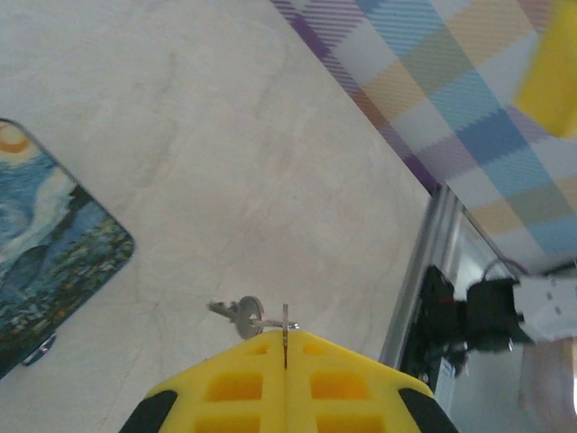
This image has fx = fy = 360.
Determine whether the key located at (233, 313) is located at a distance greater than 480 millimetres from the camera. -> no
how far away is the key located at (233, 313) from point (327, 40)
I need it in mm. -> Estimated: 529 millimetres.
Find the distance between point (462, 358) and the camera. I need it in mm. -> It's 568 millimetres away.
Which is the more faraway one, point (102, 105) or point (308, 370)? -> Point (102, 105).
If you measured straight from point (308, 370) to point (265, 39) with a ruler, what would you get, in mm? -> Somewhere around 556 millimetres.
